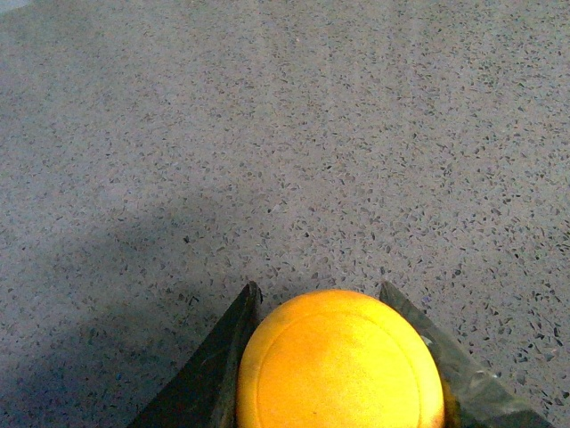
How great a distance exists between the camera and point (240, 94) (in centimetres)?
22.4

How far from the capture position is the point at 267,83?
22.7 centimetres

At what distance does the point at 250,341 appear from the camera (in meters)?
0.074

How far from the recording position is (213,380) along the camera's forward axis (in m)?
0.065

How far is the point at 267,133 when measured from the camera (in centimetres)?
20.0

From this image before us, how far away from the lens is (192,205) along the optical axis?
0.586 ft

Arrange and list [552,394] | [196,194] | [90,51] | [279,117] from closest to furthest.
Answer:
[552,394] < [196,194] < [279,117] < [90,51]

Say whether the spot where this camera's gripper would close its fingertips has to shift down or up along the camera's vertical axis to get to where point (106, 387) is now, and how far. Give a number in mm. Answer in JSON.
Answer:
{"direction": "down", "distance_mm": 43}

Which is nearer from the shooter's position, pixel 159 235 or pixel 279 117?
pixel 159 235

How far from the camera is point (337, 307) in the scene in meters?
0.070

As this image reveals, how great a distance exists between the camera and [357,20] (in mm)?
254

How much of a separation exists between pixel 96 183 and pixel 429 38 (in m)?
0.223

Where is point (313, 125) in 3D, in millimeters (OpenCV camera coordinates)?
(16, -52, 198)

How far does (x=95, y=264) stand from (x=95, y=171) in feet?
0.211

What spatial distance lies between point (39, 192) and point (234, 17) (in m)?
0.196

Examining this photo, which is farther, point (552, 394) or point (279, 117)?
point (279, 117)

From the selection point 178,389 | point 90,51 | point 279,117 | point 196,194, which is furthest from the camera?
point 90,51

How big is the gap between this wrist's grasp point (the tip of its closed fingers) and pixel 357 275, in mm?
49

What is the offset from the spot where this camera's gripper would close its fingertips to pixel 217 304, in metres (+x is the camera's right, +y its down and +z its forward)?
(-0.037, 0.014, 0.045)

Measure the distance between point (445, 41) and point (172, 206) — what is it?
0.643ft

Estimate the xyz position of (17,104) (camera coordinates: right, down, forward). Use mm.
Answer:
(-198, -85, 261)

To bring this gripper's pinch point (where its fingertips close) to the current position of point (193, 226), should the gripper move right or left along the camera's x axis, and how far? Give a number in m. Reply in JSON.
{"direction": "left", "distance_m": 0.053}

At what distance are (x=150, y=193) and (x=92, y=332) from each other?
0.242 ft

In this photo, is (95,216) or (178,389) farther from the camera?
(95,216)

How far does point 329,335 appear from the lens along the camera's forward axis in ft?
0.216

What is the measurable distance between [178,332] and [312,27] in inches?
8.94

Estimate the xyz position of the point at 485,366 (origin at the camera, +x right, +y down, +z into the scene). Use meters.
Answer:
(0.070, 0.051, 0.122)
